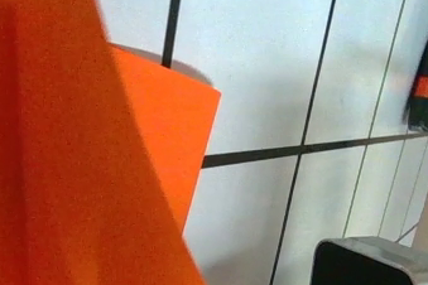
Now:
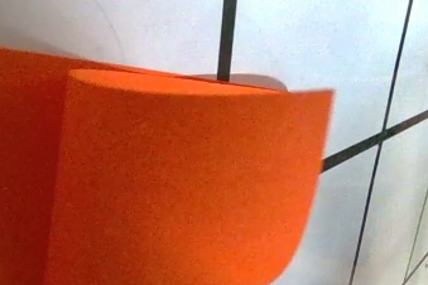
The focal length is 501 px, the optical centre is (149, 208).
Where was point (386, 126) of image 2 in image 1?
[305, 142]
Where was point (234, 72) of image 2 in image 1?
[175, 61]
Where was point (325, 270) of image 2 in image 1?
[249, 257]
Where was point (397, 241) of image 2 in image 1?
hidden
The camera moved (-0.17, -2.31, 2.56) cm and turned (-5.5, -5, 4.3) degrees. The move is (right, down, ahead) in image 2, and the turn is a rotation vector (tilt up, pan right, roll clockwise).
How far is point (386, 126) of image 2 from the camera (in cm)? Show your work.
In image 1: (305, 142)
Lens distortion: small
Without the rotation = (305, 142) rotated by (5.5, 5, -4.3) degrees = (350, 75)
Parallax in y = 75 − 126 = -51 px
Pixels from centre = 75 − 208 = -133 px
Depth = (focal length × move down − pixels from centre × move ahead) / parallax = (501 × (-2.31) − (-133) × 2.56) / (-51) = (-1157.31 − (-340.48)) / (-51) = -816.83 / (-51) = 16.0 cm
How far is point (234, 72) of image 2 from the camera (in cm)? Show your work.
In image 1: (175, 61)
Lens distortion: small
Without the rotation = (175, 61) rotated by (5.5, 5, -4.3) degrees = (207, 2)
Parallax in y = 2 − 72 = -70 px
Pixels from centre = 2 − 208 = -206 px
Depth = (focal length × move down − pixels from centre × move ahead) / parallax = (501 × (-2.31) − (-206) × 2.56) / (-70) = (-1157.31 − (-527.36)) / (-70) = -629.95 / (-70) = 9.0 cm
